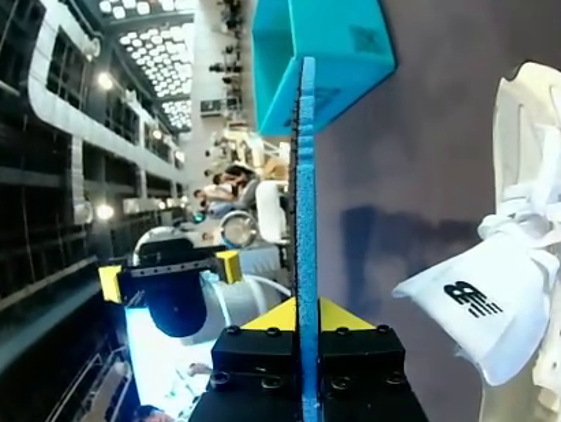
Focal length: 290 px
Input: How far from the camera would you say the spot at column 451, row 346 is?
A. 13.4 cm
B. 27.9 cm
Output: B. 27.9 cm
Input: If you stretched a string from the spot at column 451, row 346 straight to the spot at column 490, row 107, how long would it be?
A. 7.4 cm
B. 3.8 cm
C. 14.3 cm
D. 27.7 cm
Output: D. 27.7 cm
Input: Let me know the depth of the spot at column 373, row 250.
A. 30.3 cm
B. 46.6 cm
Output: B. 46.6 cm
